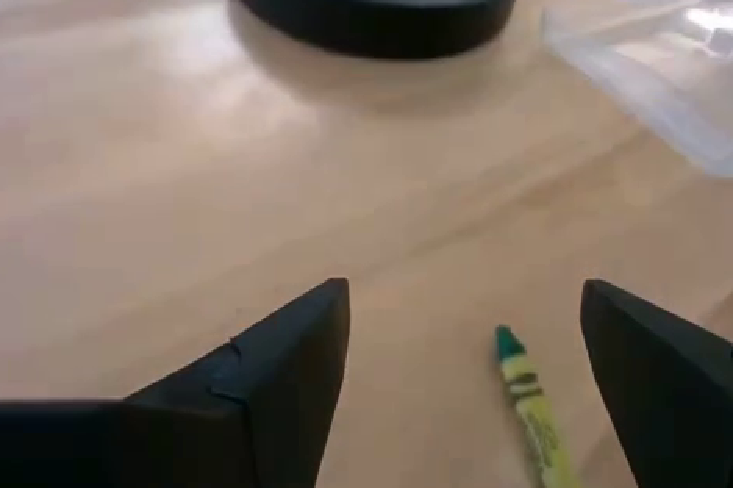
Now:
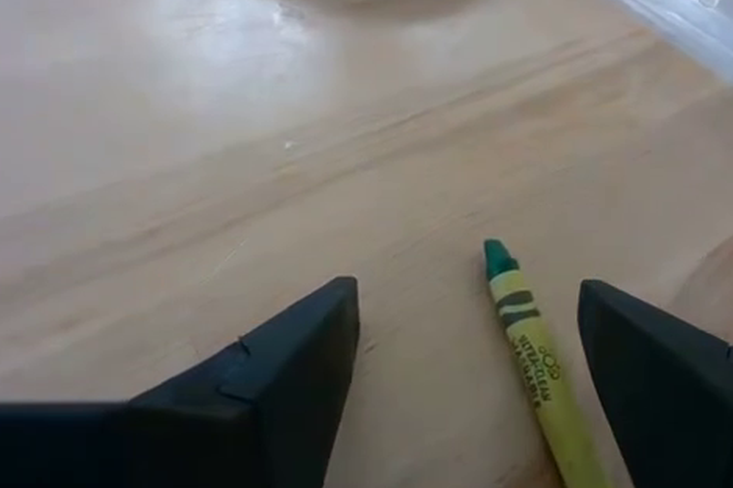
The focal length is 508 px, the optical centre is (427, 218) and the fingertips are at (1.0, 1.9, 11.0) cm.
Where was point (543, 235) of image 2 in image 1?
[541, 322]
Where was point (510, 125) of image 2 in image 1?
[516, 217]
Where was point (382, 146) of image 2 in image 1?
[405, 243]
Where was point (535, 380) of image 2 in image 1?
[539, 450]
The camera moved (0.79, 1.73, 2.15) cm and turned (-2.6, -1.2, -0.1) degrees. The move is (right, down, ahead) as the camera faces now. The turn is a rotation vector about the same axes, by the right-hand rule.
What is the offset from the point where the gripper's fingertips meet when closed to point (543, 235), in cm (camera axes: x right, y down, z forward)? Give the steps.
Same point in image 1: (541, 322)
Lens distortion: small
Without the rotation = (541, 322) rotated by (2.6, 1.2, 0.1) degrees = (551, 299)
Parallax in y = 299 − 235 = 64 px
Pixels from centre = 299 − 218 = 81 px
Depth = (focal length × move down − pixels from centre × move ahead) ÷ parallax = (508 × 1.73 − 81 × 2.15) ÷ 64 = (878.84 − 174.15) ÷ 64 = 704.69 ÷ 64 = 11.0 cm
Right of the camera = (x − centre x) × depth ÷ focal length = (543 − 427) × 11.0 ÷ 508 = 2.5 cm
Down from the camera = (y − centre y) × depth ÷ focal length = (235 − 218) × 11.0 ÷ 508 = 0.4 cm
From the fingertips = (right, down, depth) − fingertips = (2.5, 0.4, 11.0) − (1.0, 1.9, 11.0) = (1.5, -1.5, 0.0) cm
If I closed now, would that point be between the fingertips? maybe
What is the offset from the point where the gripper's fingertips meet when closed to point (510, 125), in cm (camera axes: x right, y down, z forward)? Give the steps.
Same point in image 1: (516, 217)
Lens distortion: small
Without the rotation = (516, 217) rotated by (2.6, 1.2, 0.1) degrees = (527, 194)
Parallax in y = 194 − 125 = 69 px
Pixels from centre = 194 − 218 = -24 px
Depth = (focal length × move down − pixels from centre × move ahead) ÷ parallax = (508 × 1.73 − (-24) × 2.15) ÷ 69 = (878.84 − (-51.6)) ÷ 69 = 930.44 ÷ 69 = 13.5 cm
Right of the camera = (x − centre x) × depth ÷ focal length = (510 − 427) × 13.5 ÷ 508 = 2.2 cm
Down from the camera = (y − centre y) × depth ÷ focal length = (125 − 218) × 13.5 ÷ 508 = -2.5 cm
From the fingertips = (right, down, depth) − fingertips = (2.2, -2.5, 13.5) − (1.0, 1.9, 11.0) = (1.2, -4.4, 2.5) cm
If I closed now, would that point be between the fingertips? no
